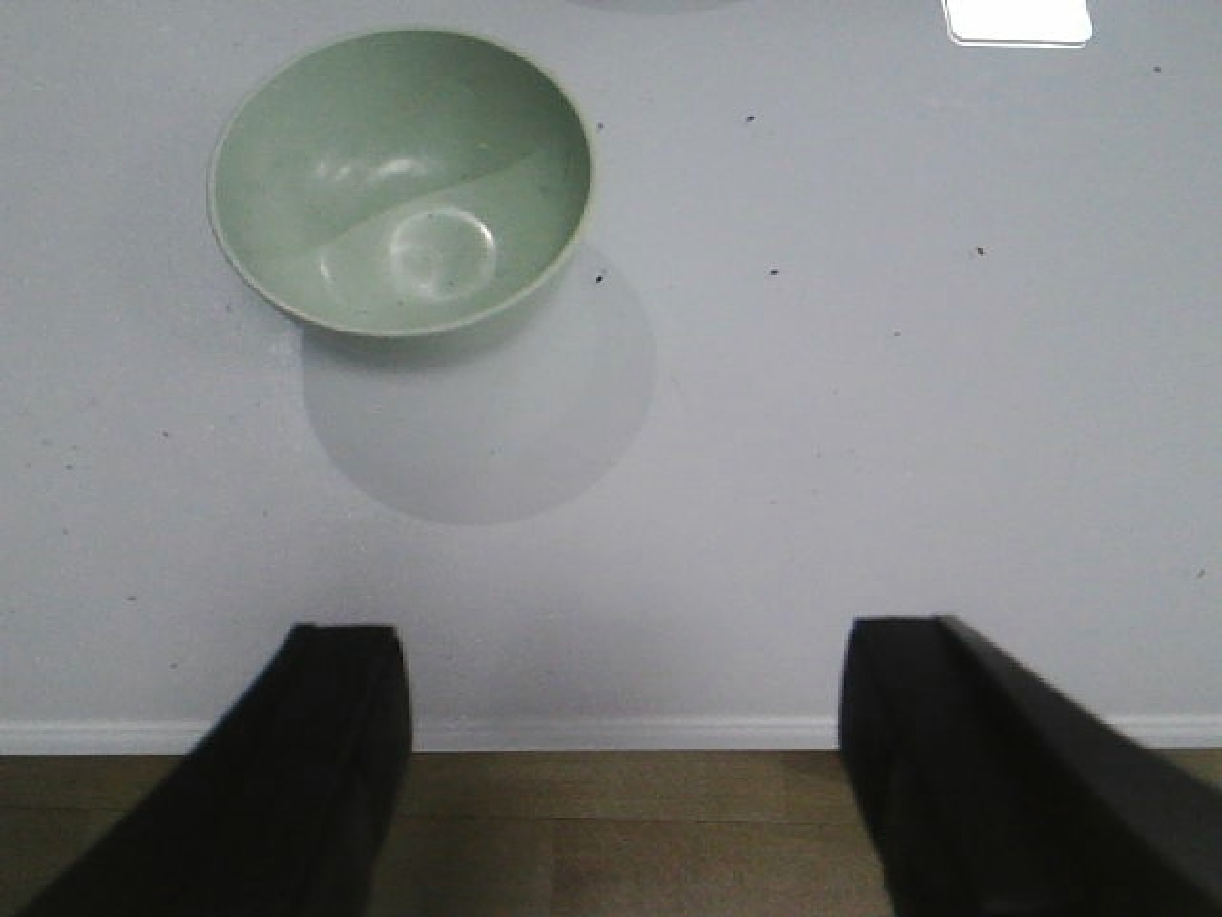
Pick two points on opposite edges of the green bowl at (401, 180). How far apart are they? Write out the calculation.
True span: about 13.5 cm
Edges: (210, 184), (590, 184)
Span in pixels = 590 - 210 = 380 px
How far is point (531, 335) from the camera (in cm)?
37.2
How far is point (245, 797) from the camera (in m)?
0.082
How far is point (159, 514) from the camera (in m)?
0.337
